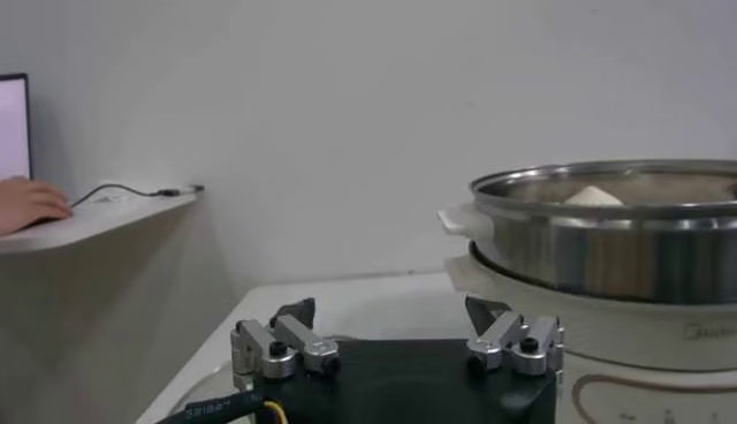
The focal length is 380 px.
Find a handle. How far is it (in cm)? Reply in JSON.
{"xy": [464, 221], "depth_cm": 36.7}
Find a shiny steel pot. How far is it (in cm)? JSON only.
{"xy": [648, 250], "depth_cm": 26.0}
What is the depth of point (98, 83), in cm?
72.7
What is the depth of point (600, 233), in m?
0.27
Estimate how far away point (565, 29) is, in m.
0.67
